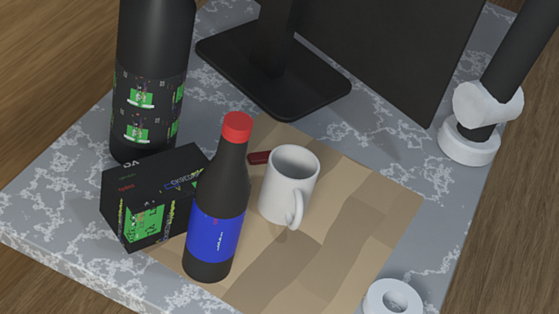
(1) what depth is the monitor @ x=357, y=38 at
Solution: 1.085 metres
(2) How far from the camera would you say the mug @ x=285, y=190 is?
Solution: 0.963 metres
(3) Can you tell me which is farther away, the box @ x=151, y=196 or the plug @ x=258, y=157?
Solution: The plug
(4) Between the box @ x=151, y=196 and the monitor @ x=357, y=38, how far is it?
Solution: 0.379 metres
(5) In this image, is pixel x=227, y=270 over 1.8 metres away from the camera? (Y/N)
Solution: N
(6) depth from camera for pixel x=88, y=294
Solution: 1.654 metres
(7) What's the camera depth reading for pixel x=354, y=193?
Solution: 1.076 metres
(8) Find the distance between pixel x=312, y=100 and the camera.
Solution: 1.190 metres
